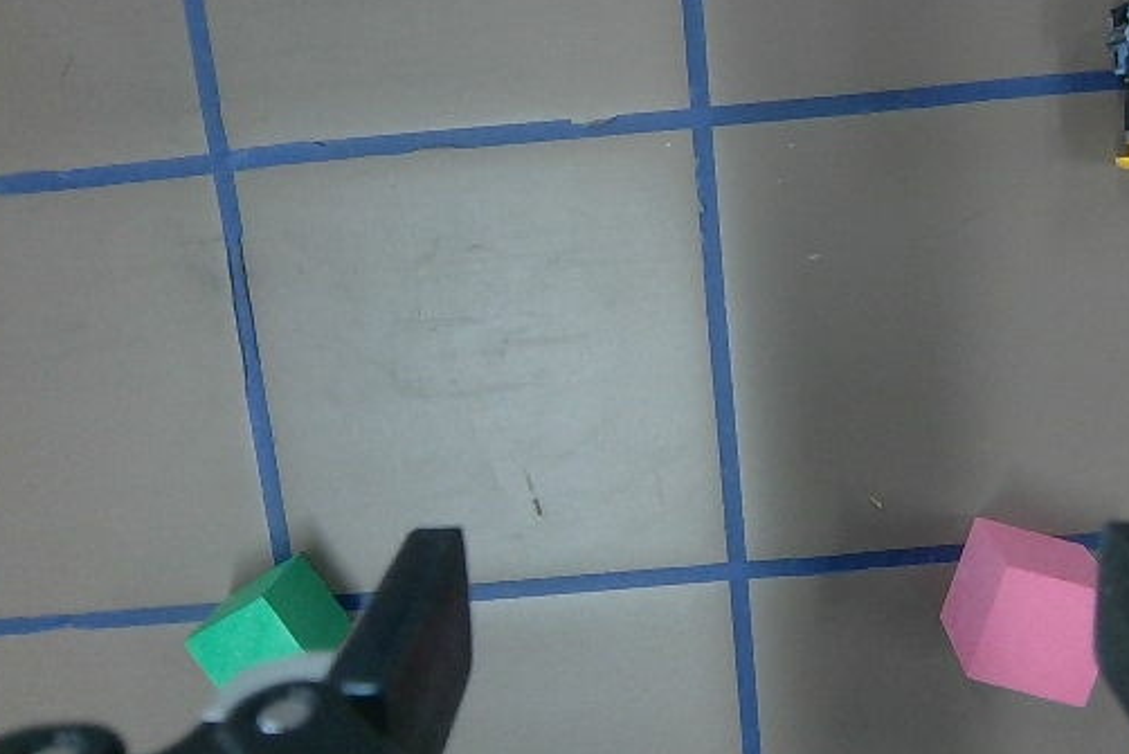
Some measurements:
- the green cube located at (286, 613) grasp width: 4cm
